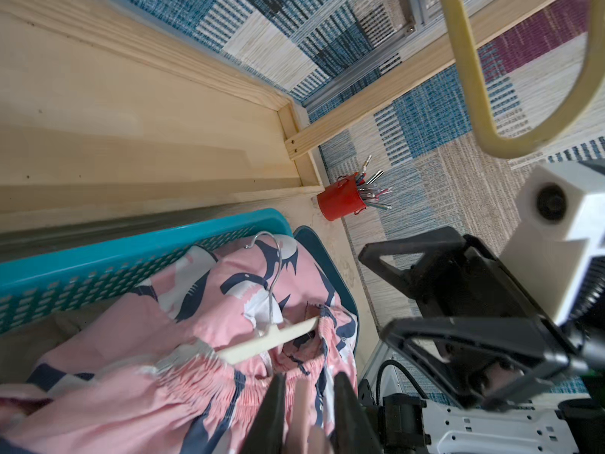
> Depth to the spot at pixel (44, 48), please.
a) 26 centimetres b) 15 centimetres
a
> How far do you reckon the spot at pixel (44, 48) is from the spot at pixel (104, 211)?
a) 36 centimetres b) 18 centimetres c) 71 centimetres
b
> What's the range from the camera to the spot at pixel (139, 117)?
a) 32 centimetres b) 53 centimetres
a
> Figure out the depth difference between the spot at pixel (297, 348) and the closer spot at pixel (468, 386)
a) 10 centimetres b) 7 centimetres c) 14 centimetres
a
